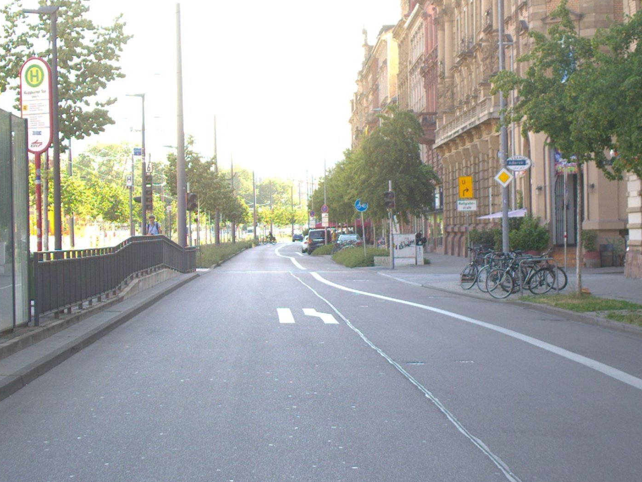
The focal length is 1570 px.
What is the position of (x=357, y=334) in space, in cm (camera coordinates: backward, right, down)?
(-2389, 55, 141)

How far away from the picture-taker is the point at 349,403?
14.2 metres

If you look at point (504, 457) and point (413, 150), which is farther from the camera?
point (413, 150)

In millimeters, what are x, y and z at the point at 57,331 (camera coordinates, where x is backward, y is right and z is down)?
(-19834, -3350, 1142)

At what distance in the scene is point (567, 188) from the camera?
58.8 m

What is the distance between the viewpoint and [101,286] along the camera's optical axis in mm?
26337

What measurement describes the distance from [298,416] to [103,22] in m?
13.4

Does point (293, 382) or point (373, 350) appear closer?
point (293, 382)

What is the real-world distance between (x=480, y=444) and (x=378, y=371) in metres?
6.10

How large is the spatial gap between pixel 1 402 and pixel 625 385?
667 centimetres

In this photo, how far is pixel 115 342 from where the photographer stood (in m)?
21.4

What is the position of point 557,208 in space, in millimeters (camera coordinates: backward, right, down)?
(-58832, 8835, -1187)

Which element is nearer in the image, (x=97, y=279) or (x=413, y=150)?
(x=97, y=279)

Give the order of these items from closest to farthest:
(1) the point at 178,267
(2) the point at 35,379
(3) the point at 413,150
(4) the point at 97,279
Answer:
1. (2) the point at 35,379
2. (4) the point at 97,279
3. (1) the point at 178,267
4. (3) the point at 413,150

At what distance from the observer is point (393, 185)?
240ft

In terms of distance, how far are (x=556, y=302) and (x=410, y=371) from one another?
16063 millimetres

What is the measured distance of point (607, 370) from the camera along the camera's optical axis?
59.4 ft

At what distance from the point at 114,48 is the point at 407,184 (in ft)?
155

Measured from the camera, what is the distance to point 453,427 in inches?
496

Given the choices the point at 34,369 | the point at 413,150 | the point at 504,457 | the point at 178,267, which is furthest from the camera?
the point at 413,150

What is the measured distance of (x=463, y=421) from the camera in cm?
1293

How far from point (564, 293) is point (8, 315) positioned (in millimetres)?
21778

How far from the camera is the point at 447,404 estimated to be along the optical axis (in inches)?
562
